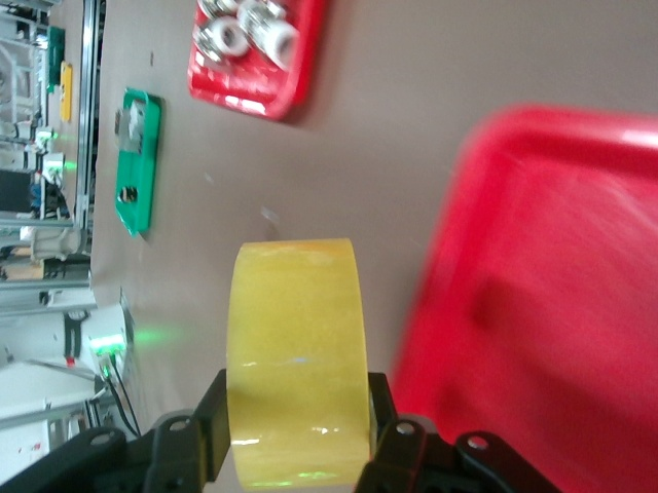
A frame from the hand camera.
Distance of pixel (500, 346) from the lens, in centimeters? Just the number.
26
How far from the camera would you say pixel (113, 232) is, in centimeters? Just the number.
125
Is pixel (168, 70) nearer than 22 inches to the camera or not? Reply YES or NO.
NO.
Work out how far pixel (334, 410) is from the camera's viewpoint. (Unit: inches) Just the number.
5
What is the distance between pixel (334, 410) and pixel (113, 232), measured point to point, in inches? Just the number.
52
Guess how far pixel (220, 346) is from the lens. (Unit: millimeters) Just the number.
607
